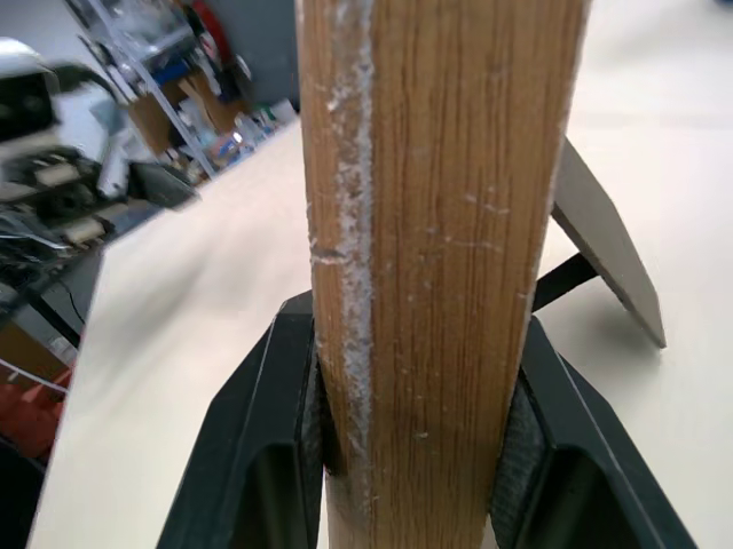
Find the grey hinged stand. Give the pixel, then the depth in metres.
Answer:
[600, 245], 0.107 metres

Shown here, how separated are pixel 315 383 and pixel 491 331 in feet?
0.084

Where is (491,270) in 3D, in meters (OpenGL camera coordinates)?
(0.017, 0.000, -0.057)

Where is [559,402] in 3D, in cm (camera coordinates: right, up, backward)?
(2.7, -1.7, -6.1)

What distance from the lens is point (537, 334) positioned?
73 mm

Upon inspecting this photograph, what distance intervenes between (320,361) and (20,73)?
267 millimetres

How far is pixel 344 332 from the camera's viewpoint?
59 mm

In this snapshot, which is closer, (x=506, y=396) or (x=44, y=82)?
(x=506, y=396)

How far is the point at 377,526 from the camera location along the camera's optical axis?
0.073m

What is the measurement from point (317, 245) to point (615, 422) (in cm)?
4.7

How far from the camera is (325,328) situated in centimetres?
6.1

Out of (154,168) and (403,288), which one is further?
(154,168)

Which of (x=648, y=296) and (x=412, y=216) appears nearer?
(x=412, y=216)

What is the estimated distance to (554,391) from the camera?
0.062 metres

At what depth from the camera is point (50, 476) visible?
0.882 feet

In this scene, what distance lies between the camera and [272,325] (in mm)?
72

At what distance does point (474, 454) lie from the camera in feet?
0.218

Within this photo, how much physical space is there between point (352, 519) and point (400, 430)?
0.022m
